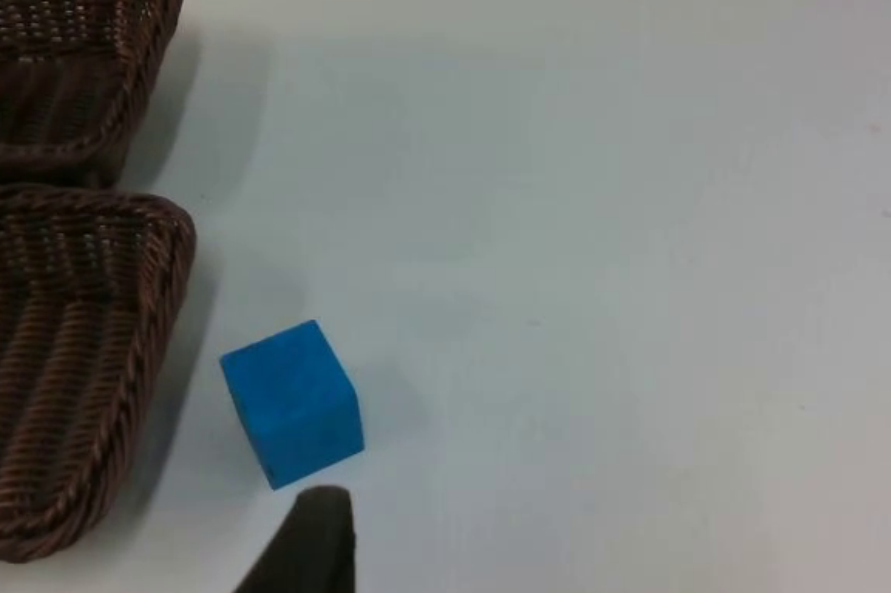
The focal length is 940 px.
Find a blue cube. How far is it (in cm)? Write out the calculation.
Pixel: (292, 403)
Endpoints: (268, 337), (325, 469)
Apparent span = √((325 − 268)² + (469 − 337)²) = 144 px
Physical span ≈ 6.9 cm
Distance from the camera = focal length × physical span ÷ apparent span = 940 × 6.9 ÷ 144 = 45.0 cm
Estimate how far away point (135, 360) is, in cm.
41.8
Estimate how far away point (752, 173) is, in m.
0.565
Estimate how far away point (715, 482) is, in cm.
43.7
